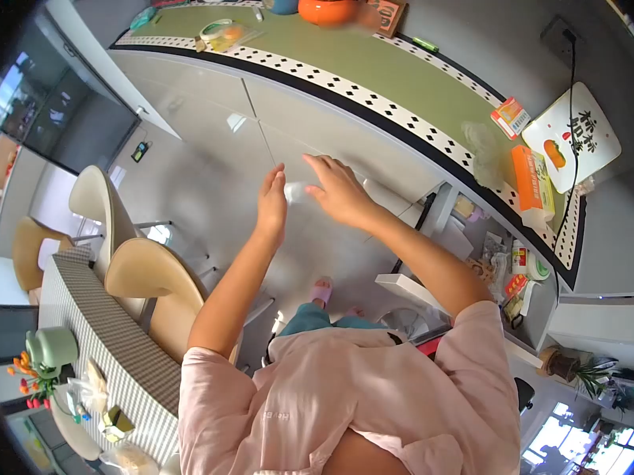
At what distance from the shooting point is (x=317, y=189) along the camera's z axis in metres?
0.378

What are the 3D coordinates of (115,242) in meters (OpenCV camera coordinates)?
(-0.629, 0.012, 0.564)

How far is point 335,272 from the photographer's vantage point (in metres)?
1.415

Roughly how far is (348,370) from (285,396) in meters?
0.105

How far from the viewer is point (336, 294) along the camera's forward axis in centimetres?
151.0

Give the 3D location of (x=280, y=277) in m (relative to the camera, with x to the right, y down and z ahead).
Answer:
(-0.215, 0.238, 1.426)

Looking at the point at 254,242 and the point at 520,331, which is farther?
the point at 520,331

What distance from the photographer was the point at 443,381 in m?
0.213

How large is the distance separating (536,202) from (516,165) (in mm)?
85

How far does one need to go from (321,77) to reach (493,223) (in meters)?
0.526

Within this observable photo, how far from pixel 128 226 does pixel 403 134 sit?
891 mm

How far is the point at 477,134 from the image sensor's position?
0.340 metres

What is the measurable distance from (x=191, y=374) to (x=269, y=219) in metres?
0.245

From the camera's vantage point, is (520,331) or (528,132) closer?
(528,132)

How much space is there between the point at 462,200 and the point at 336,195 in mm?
322

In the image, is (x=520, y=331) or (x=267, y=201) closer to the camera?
(x=267, y=201)

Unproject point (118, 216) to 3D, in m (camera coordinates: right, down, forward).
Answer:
(-0.653, -0.070, 0.598)

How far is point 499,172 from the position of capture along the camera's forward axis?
0.344 m

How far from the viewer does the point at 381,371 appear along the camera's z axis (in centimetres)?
26.3

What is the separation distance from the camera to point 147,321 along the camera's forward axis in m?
0.811

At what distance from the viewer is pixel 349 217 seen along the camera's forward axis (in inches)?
13.42
